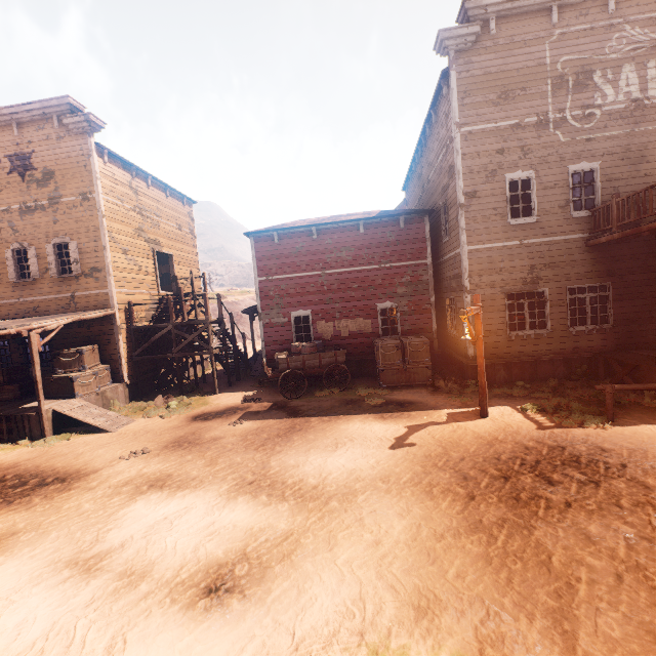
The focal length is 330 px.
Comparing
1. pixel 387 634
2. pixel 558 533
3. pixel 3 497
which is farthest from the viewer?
pixel 3 497

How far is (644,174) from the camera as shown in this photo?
10.8 m

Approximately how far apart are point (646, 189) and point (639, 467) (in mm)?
7376

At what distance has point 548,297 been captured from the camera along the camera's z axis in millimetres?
11367

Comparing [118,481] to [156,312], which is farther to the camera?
[156,312]

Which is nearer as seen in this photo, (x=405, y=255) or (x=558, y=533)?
(x=558, y=533)

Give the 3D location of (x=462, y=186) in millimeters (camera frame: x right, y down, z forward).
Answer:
(4665, -4913, 11352)

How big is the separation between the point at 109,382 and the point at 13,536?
30.1 feet

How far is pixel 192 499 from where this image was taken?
633 centimetres

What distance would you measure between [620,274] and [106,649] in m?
15.3

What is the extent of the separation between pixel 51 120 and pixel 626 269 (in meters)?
22.8

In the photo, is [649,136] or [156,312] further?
[156,312]

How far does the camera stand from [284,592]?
4051 millimetres

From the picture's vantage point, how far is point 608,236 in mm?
10039

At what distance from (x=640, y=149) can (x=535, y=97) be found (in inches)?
148

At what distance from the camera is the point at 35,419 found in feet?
34.4

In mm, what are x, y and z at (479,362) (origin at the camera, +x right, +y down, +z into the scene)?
(4116, 935, 8930)

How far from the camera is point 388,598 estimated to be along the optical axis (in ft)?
12.6

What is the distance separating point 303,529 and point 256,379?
12.2 meters

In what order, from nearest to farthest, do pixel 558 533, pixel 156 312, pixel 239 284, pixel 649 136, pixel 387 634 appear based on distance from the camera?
pixel 387 634, pixel 558 533, pixel 649 136, pixel 156 312, pixel 239 284

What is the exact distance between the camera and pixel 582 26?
10.6 m

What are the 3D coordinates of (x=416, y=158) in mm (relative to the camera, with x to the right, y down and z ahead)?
(4739, -9067, 17531)

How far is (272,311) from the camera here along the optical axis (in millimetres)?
15414
